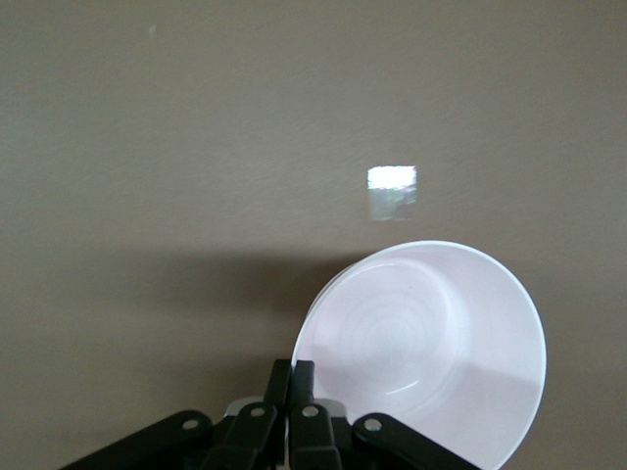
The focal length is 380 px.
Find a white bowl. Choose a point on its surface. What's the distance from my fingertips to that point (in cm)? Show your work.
Where the fingertips would meet: pixel (292, 382), depth ~ 16.4 cm
White bowl: pixel (423, 335), depth ~ 21.0 cm
Ahead = object depth - fingertip depth = 21.0 - 16.4 = 4.6 cm
Right of the fingertips ~ 7.0 cm
Down from the fingertips ~ -0.9 cm
Straight-line distance = sqrt(ahead**2 + right**2 + down**2) = sqrt(4.6**2 + 7.0**2 + (-0.9)**2) = 8.4 cm
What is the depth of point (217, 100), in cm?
20.9
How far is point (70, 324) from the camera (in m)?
0.212
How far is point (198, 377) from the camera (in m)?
0.215
